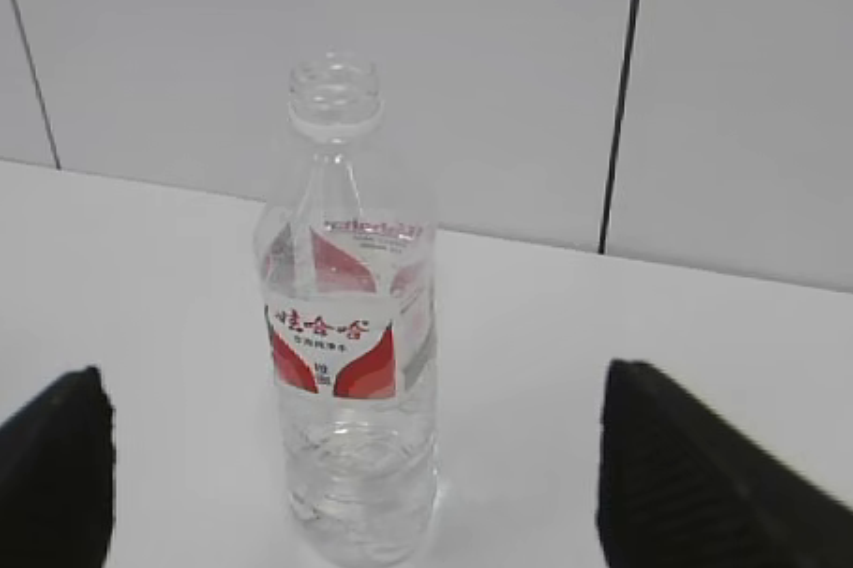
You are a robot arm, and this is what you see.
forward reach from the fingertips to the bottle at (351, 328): 17.4 centimeters
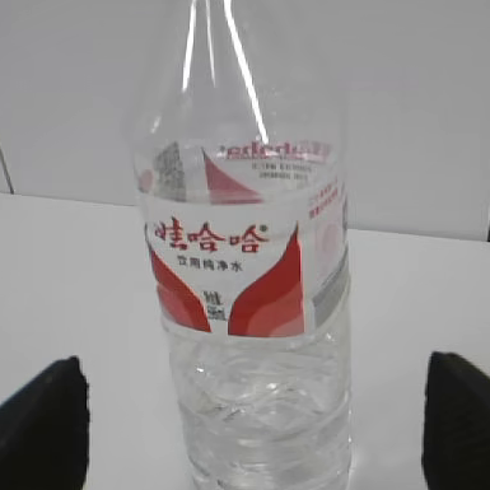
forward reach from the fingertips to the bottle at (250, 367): 6.3 centimeters
